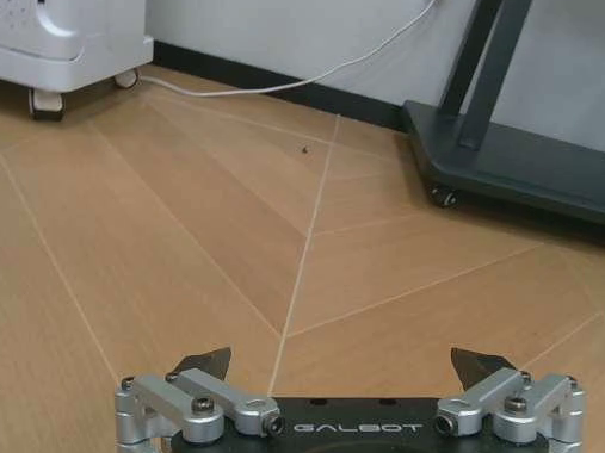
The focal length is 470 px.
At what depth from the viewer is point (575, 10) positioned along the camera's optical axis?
0.975 metres

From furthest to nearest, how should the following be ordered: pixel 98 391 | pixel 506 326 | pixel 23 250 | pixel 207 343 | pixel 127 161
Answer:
pixel 127 161
pixel 506 326
pixel 23 250
pixel 207 343
pixel 98 391

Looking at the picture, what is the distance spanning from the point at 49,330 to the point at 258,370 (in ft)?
0.540

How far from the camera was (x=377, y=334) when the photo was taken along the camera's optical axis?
0.447m

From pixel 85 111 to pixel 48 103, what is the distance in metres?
0.097

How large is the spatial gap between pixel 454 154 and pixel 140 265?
525mm

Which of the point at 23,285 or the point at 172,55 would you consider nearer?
the point at 23,285

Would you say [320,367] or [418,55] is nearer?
[320,367]

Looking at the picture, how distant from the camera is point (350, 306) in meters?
0.476

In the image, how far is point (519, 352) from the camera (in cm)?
47.1

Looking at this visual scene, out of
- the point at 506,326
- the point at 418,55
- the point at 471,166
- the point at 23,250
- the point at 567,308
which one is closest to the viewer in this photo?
the point at 23,250

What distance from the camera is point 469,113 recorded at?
781 mm

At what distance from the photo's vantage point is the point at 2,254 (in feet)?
1.408

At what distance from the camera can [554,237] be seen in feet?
2.502

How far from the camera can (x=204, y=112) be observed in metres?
0.924

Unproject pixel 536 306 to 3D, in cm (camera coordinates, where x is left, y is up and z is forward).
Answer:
(-28.9, -10.0, 55.9)

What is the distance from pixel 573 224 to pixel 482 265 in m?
0.340

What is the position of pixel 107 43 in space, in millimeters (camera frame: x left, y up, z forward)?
(303, 286, 750)

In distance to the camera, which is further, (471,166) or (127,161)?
(471,166)

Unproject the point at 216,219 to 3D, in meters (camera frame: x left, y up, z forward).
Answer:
(0.103, 0.007, 0.569)

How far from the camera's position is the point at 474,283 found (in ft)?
1.888

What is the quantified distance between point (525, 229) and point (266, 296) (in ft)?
1.688

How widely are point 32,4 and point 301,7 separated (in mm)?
583
